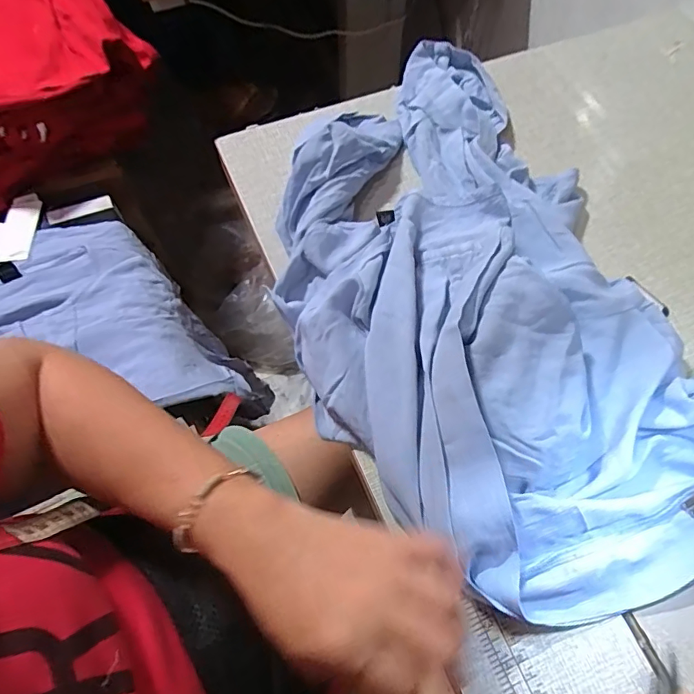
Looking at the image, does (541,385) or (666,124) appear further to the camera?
(666,124)

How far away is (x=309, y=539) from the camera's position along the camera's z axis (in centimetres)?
26.2

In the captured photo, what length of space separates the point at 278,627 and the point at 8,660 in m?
0.115

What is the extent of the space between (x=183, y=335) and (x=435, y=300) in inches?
18.88

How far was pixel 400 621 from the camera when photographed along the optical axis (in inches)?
8.86

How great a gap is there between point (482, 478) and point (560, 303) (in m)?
0.125

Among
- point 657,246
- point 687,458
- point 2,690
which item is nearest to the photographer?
point 2,690

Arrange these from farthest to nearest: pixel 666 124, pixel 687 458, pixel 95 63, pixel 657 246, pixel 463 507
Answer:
pixel 95 63 → pixel 666 124 → pixel 657 246 → pixel 687 458 → pixel 463 507

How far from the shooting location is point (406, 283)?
0.347 m

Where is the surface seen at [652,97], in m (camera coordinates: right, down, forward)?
(0.311, -0.253, 0.493)

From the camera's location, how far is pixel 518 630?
28.9 cm

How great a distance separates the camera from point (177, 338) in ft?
2.316

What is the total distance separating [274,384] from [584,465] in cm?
88.5

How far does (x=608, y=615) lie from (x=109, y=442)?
1.074 ft

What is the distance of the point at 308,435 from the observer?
0.565 meters

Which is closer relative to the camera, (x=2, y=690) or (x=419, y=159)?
(x=2, y=690)

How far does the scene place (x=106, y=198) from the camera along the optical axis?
2.633ft

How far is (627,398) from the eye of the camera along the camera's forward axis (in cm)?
33.1

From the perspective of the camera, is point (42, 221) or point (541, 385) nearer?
point (541, 385)

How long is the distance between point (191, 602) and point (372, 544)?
0.152 meters

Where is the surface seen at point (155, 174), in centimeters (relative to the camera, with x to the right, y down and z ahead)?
(-48.2, -43.3, 129.5)

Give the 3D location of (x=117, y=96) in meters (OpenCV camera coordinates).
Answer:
(-0.339, -0.370, 0.770)

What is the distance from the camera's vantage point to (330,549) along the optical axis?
255mm
